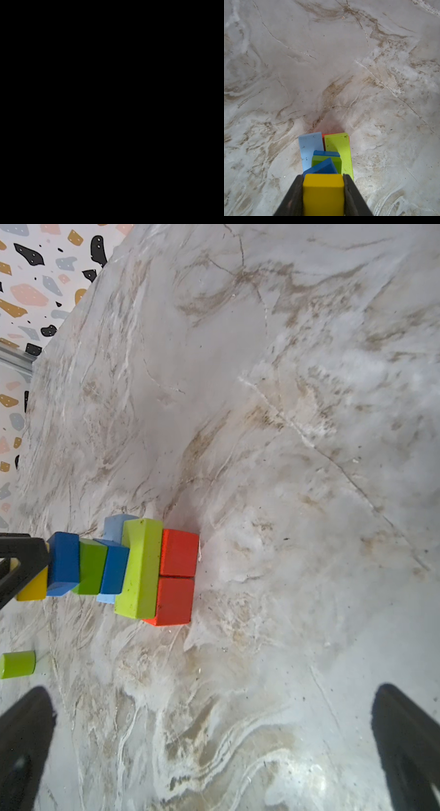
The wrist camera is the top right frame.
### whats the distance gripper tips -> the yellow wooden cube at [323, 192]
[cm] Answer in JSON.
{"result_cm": 1.6}

